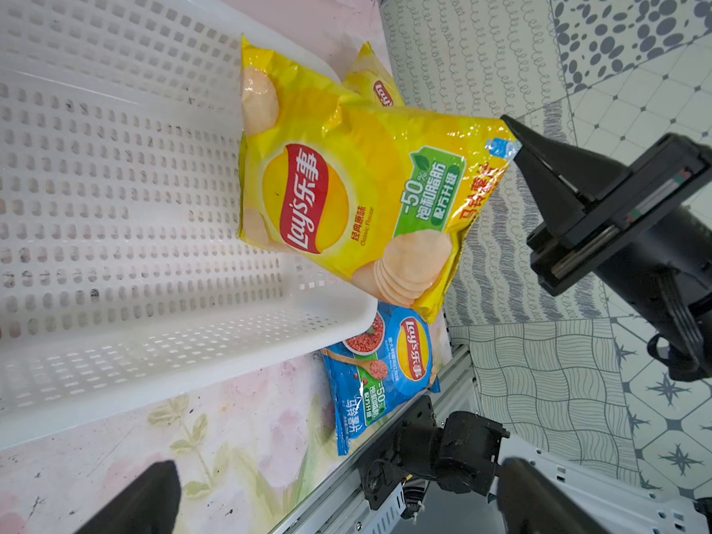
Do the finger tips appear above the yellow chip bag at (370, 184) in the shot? No.
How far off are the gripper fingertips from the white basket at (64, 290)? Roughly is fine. 26 cm.
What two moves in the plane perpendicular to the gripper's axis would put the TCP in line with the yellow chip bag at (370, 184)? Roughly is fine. 2 cm to the right, 5 cm up.
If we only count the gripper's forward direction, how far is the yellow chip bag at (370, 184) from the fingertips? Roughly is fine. 15 cm.
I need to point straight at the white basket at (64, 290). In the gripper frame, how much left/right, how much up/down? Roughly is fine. 20 cm to the left, 3 cm down.
